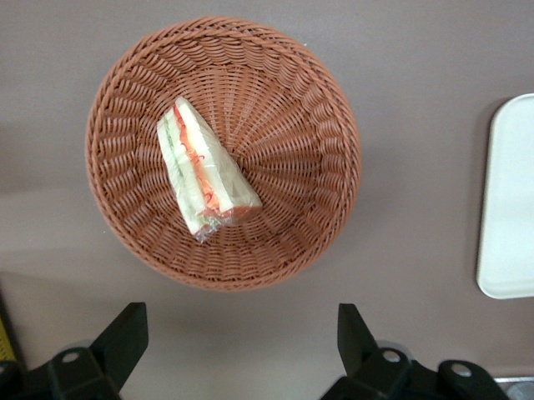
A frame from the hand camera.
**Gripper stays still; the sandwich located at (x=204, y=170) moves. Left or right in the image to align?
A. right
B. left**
A. right

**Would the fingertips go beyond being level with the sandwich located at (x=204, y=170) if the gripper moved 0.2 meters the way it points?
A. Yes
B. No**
A. Yes

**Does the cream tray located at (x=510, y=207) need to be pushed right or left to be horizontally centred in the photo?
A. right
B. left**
B. left

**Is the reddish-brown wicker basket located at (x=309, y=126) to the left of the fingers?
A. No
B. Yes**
A. No

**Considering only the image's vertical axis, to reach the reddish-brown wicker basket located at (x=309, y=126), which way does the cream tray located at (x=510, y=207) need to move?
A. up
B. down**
A. up

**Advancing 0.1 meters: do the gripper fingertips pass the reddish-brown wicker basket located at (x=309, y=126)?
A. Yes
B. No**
B. No

